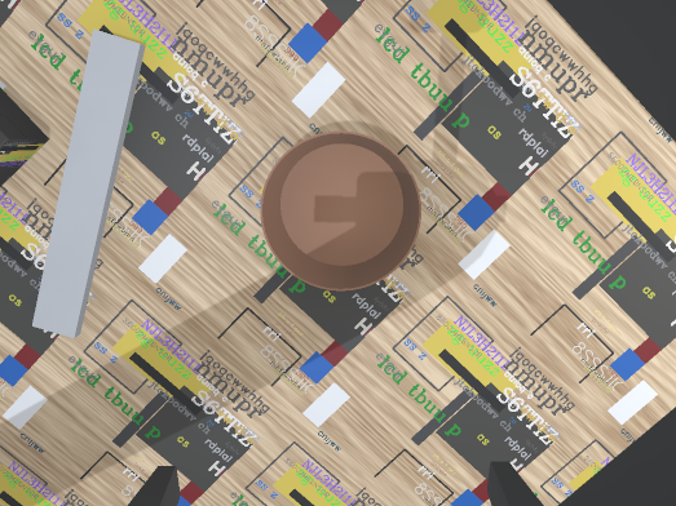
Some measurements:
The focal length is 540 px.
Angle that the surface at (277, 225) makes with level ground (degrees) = 78
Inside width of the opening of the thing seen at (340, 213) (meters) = 0.106
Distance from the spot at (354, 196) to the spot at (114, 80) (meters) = 0.189
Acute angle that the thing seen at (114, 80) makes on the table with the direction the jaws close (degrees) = 73
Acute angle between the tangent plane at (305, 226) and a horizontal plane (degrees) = 0
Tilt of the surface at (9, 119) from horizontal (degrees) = 90
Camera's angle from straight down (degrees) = 12
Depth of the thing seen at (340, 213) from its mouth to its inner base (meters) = 0.039
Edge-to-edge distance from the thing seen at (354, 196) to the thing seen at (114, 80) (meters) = 0.116
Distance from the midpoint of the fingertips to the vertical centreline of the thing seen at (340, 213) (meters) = 0.042
